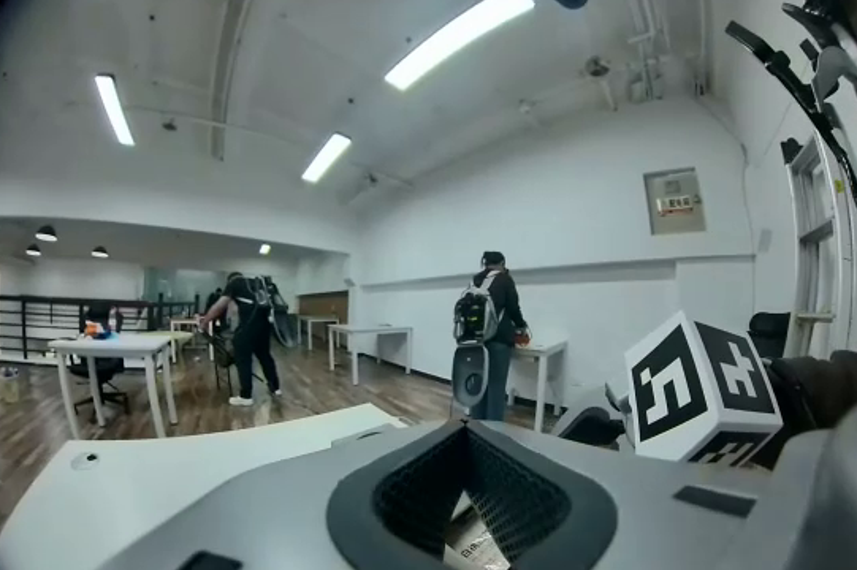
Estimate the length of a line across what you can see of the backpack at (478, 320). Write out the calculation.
Actual size ≈ 41.3 cm
Endpoints: (478, 287), (478, 344)
Size in pixels = 344 - 287 = 57 px
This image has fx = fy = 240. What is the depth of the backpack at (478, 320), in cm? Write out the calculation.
Depth = focal length × actual size / size in pixels = 240 × 41.3 / 57 = 173.9 cm
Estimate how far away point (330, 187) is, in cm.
384.1
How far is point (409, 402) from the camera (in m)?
2.457
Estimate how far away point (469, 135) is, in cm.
257.0
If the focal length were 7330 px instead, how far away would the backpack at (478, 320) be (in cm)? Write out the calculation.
Depth = focal length × actual size / size in pixels = 7330 × 41.3 / 57 = 5311.0 cm
